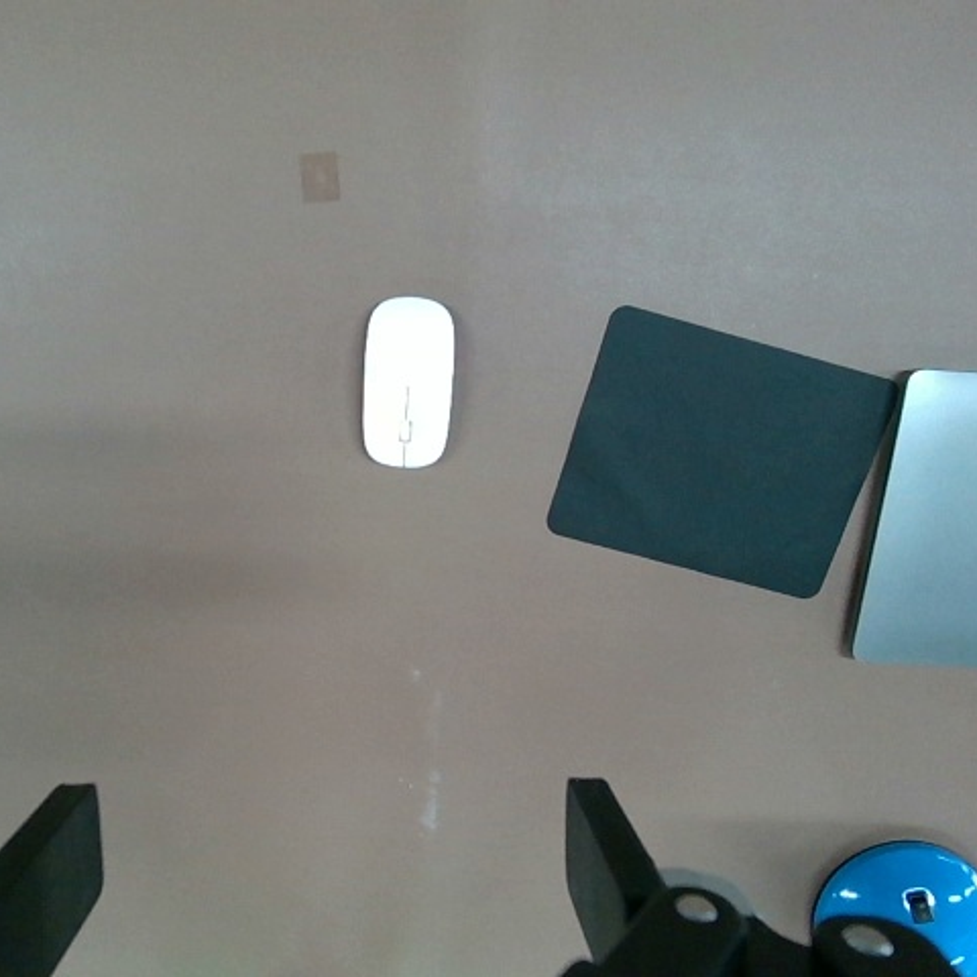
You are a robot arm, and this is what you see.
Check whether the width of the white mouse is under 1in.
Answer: Nope.
